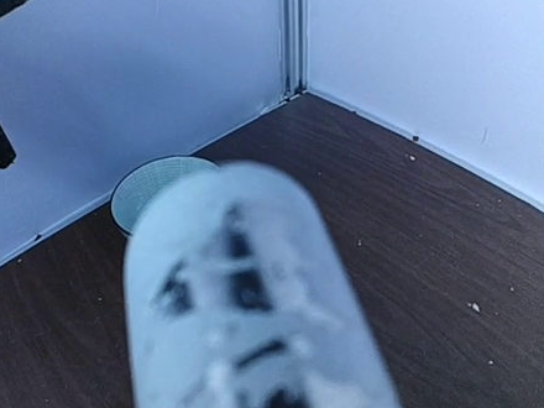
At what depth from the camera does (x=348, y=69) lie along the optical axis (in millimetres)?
578

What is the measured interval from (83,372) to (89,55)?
1.049 feet

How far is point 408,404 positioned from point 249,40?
48.5 cm

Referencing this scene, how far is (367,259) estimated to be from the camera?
38.6 cm

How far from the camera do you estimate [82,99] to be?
0.422m

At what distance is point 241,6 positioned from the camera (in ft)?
1.685

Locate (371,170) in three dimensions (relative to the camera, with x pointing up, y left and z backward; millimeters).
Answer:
(39, -116, -480)

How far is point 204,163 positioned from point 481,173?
34.4 centimetres

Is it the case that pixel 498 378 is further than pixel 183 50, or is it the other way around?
pixel 183 50

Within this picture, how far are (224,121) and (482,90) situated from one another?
35.4cm

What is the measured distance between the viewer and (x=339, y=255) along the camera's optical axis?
15.39 inches

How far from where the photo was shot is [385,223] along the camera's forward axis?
1.376 feet

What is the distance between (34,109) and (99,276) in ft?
0.622

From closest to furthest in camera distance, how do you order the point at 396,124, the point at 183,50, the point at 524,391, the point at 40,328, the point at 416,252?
the point at 524,391, the point at 40,328, the point at 416,252, the point at 183,50, the point at 396,124

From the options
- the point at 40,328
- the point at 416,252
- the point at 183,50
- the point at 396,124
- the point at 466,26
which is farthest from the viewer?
the point at 396,124

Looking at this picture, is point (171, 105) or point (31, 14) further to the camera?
point (171, 105)

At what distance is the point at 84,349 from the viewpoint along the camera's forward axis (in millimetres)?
316

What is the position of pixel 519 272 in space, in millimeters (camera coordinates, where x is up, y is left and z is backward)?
(-69, -246, -364)

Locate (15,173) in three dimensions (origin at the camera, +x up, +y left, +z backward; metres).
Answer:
(0.031, 0.280, -0.400)

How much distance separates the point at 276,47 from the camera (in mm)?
596

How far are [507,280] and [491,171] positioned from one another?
176 millimetres

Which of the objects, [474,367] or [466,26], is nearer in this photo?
[474,367]

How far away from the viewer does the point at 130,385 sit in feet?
0.966
